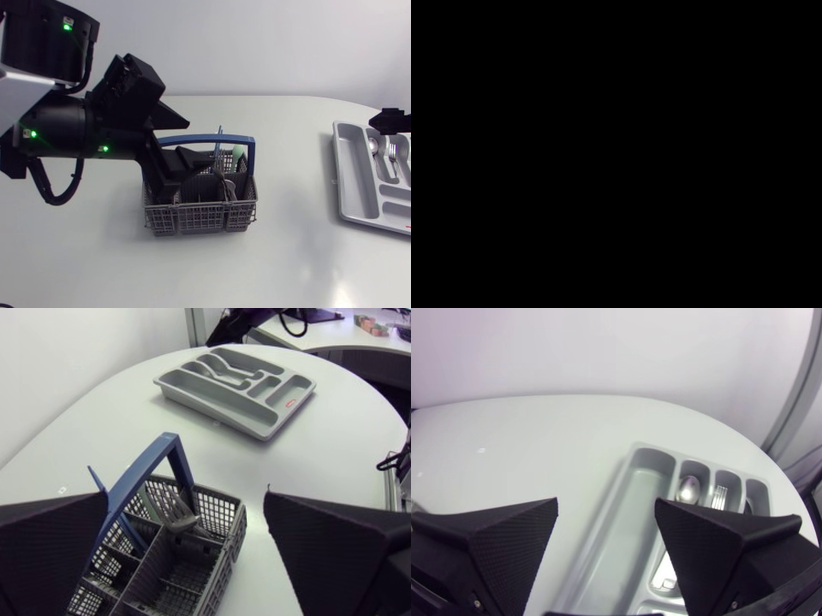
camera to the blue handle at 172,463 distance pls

About 26.4 centimetres from the camera.

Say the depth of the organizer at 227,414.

Somewhere near 52.8 centimetres.

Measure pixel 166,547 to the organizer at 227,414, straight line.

They're about 32.9 centimetres apart.

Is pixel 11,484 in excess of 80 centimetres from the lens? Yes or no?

No

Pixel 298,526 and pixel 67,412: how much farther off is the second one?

60.4 centimetres behind.

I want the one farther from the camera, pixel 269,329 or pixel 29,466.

That's pixel 269,329.

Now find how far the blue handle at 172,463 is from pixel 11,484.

I'd say 49.9 centimetres.

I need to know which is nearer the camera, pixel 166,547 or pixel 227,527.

Pixel 166,547 is closer.

